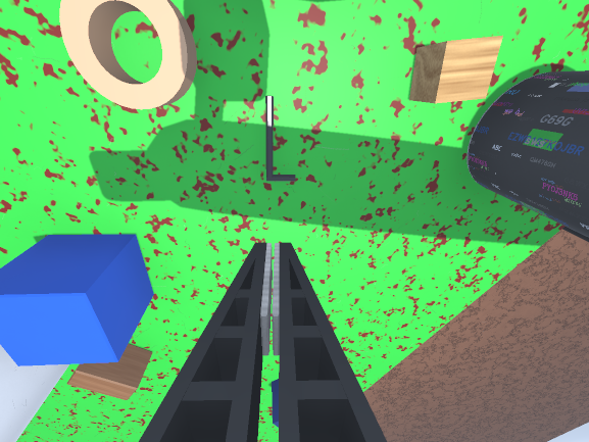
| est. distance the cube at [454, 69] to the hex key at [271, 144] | 10.1cm |
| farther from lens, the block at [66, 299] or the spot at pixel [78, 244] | the spot at pixel [78, 244] |
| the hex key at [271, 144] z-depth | 15.5cm |
